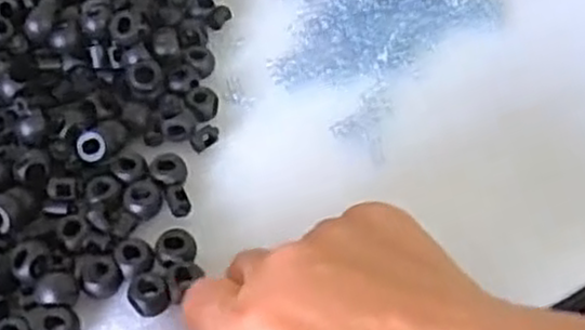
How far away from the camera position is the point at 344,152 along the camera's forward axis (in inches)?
15.37

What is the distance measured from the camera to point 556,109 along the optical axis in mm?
413

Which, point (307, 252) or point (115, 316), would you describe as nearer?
point (307, 252)

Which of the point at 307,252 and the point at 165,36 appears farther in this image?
the point at 165,36

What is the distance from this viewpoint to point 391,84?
415 mm

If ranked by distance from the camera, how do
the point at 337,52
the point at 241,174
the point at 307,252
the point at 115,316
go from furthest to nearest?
the point at 337,52 > the point at 241,174 > the point at 115,316 > the point at 307,252

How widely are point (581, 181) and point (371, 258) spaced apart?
165mm

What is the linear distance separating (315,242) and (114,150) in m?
0.150

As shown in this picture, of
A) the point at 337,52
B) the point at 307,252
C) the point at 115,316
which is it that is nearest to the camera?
the point at 307,252

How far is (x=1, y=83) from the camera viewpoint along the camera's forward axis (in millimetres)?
390

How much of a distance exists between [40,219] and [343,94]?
6.30 inches

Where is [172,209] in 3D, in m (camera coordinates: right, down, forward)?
(-0.055, 0.020, 0.365)

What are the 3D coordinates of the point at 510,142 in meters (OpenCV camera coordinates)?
(0.109, -0.012, 0.400)

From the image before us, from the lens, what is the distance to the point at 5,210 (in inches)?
13.61

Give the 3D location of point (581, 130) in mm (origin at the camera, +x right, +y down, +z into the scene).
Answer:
(145, -18, 405)

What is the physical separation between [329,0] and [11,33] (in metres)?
0.174

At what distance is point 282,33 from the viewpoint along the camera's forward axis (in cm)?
43.7

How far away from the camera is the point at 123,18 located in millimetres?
398

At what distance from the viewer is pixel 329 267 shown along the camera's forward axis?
0.257m

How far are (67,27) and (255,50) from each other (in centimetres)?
10.0

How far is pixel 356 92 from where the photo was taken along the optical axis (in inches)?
16.16

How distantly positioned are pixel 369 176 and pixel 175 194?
9.1cm
